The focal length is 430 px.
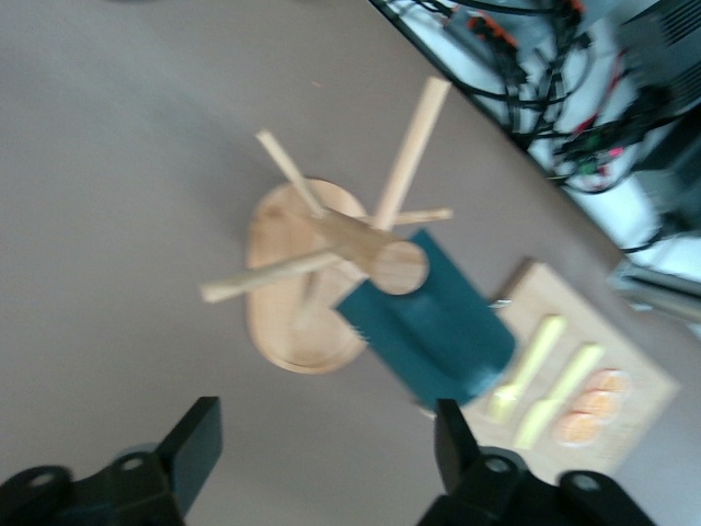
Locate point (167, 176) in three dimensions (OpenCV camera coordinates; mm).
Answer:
(-186, -90, 421)

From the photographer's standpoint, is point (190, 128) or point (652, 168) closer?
point (190, 128)

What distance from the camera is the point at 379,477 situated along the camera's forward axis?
0.559 m

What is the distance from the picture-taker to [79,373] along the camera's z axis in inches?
17.31

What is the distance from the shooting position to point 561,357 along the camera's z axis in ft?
1.870

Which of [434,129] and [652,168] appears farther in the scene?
[652,168]

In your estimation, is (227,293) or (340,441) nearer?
(227,293)

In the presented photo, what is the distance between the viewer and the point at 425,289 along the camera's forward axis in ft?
0.668

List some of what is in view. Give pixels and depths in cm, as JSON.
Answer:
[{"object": "tree", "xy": [397, 266], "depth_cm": 18.6}, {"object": "cup", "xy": [439, 329], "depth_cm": 21.0}]

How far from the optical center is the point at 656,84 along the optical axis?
501 millimetres

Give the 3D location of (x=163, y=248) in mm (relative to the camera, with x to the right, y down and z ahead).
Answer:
(-196, -20, 435)

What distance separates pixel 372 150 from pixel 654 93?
1.156 feet

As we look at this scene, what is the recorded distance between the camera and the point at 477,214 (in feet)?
1.681

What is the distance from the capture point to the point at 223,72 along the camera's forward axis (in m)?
0.414

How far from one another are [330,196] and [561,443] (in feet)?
1.584

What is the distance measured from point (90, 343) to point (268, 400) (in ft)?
0.655

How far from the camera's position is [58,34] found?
1.232ft

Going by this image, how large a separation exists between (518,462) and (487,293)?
0.445m
